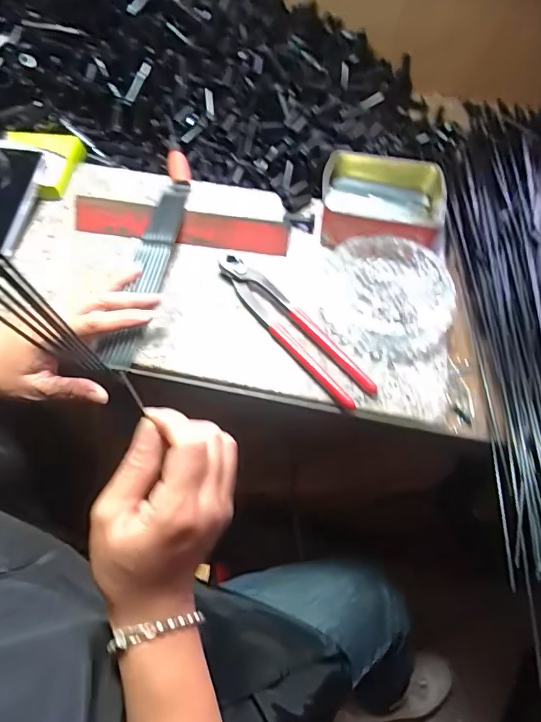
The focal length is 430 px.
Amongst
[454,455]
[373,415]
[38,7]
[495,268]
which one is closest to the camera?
[373,415]

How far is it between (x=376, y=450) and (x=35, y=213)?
0.770 metres

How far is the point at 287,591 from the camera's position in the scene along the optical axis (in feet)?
1.585

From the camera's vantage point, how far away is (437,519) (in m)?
0.898

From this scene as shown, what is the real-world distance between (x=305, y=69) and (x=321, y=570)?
62.4 centimetres

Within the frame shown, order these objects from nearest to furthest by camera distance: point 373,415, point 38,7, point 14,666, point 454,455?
1. point 14,666
2. point 373,415
3. point 38,7
4. point 454,455

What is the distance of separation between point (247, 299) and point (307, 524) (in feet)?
2.179

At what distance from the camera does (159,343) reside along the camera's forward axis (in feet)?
1.280

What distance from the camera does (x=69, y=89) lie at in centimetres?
55.8

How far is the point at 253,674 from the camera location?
388 millimetres

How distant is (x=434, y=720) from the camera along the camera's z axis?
0.882 metres

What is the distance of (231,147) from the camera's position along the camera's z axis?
53.7 centimetres

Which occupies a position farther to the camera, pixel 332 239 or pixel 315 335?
pixel 332 239

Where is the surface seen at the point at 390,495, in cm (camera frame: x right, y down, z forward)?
(26.1, 29.3, 92.9)

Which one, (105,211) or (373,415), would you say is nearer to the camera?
(373,415)

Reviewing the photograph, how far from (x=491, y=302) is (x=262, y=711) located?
434mm

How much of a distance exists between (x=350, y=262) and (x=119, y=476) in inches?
11.69

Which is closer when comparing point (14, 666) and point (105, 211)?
point (14, 666)

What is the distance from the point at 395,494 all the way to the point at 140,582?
79.9 cm

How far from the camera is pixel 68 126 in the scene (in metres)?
0.535

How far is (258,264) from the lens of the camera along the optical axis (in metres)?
0.450

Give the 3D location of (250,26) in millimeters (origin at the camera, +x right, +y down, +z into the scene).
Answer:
(-27, -451, 575)

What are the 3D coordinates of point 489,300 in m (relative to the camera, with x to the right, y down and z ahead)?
(0.215, -0.060, 0.419)
